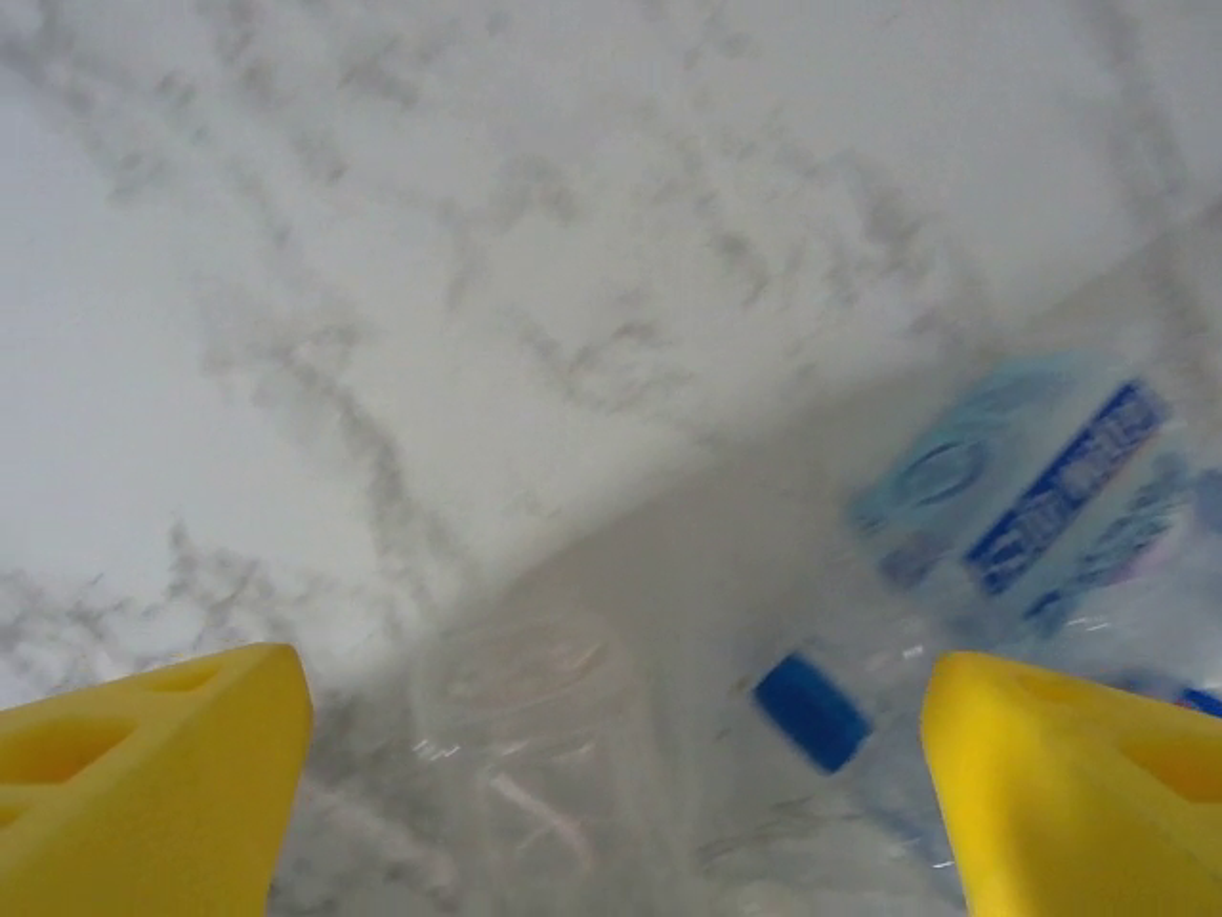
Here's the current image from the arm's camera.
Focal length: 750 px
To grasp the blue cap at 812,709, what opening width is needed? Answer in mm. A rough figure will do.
20 millimeters.

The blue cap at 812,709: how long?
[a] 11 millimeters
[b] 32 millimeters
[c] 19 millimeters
[b]

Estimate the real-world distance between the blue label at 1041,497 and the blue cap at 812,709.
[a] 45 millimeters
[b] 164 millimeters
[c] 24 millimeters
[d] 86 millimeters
[d]

